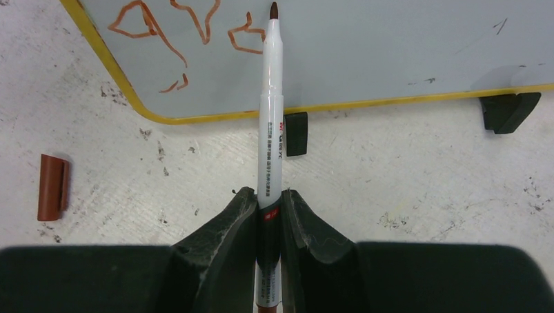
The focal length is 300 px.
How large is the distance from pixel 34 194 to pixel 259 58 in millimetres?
174

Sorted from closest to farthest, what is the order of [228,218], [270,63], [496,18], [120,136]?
[228,218] < [270,63] < [496,18] < [120,136]

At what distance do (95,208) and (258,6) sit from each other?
163 mm

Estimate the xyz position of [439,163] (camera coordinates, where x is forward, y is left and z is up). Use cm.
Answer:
(20.6, -11.2, -0.5)

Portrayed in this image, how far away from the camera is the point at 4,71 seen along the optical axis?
0.655 ft

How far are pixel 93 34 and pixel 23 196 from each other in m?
0.14

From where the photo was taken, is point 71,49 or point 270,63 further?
point 71,49

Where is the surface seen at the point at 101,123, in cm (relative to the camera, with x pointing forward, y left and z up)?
(19.9, 11.8, 2.2)

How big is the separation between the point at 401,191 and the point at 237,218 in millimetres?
143

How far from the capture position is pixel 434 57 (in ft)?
0.53

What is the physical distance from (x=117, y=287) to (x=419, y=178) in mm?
209

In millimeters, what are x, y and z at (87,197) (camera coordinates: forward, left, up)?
(194, 125, -27)

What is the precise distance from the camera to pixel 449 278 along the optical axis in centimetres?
3.0

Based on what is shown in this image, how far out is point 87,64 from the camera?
0.20 metres

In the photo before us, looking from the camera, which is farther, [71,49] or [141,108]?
[71,49]

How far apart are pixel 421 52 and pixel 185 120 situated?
0.14m

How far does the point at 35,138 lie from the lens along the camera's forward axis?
19.6 cm

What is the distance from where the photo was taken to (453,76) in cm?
17.7

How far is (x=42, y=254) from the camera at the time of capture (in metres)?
0.03

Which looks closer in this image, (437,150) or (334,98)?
(334,98)

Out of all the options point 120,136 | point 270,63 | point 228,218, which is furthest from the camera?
point 120,136

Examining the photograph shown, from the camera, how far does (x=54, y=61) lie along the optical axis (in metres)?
0.20

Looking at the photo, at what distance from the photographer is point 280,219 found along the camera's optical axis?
4.98 inches
